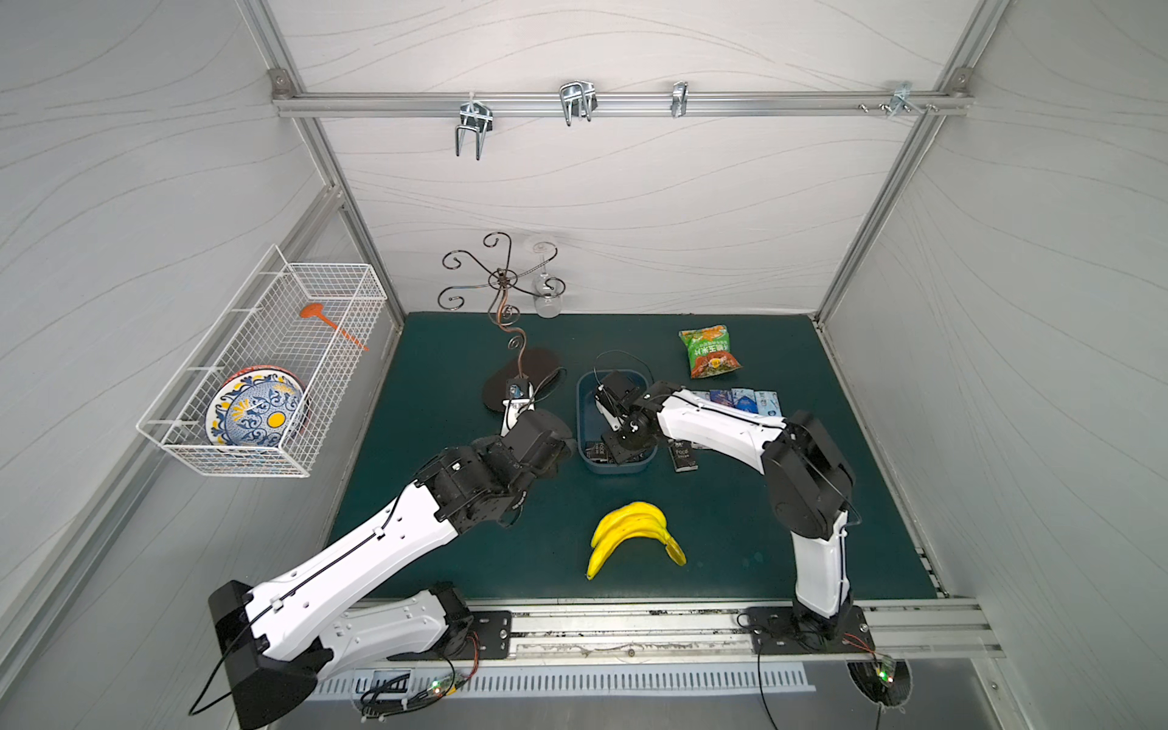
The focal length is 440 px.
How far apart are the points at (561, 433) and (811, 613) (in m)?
0.47
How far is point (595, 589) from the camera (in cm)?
79.9
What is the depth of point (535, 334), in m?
1.00
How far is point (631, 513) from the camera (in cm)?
83.6
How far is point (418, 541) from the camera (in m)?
0.44
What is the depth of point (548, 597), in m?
0.81
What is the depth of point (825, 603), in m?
0.62
